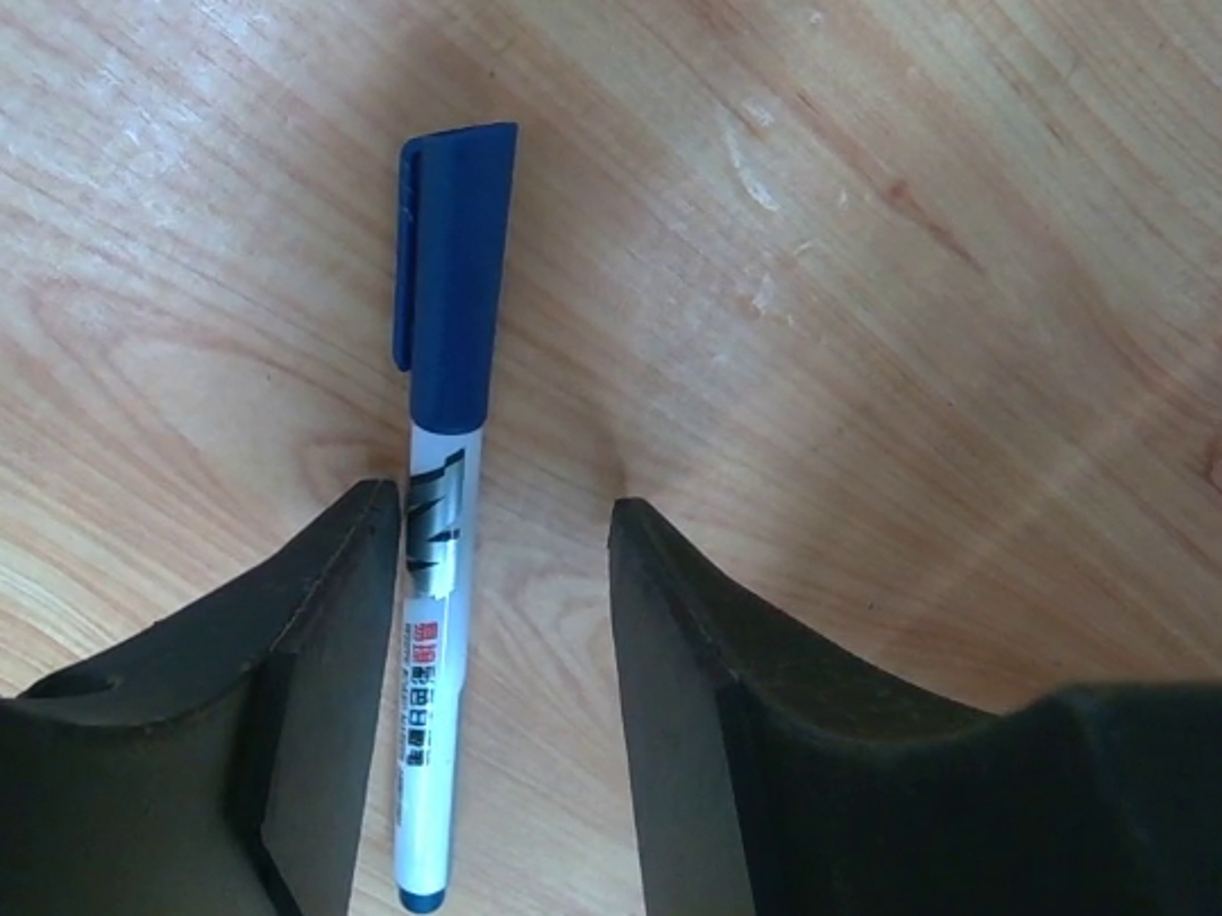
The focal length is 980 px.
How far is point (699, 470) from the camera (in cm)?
15.2
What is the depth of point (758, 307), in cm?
14.1
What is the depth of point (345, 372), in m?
0.14
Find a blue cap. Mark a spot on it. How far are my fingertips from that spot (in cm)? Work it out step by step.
Where the fingertips would meet: at (497, 513), depth: about 14.9 cm
Blue cap: at (454, 164), depth: about 12.1 cm
Forward = object depth - fingertip depth = 12.1 - 14.9 = -2.8 cm
Right of the fingertips: about -0.5 cm
Down from the fingertips: about -4.6 cm
Straight-line distance = sqrt(forward^2 + right^2 + down^2) = sqrt((-2.8)^2 + (-0.5)^2 + (-4.6)^2) = 5.4 cm
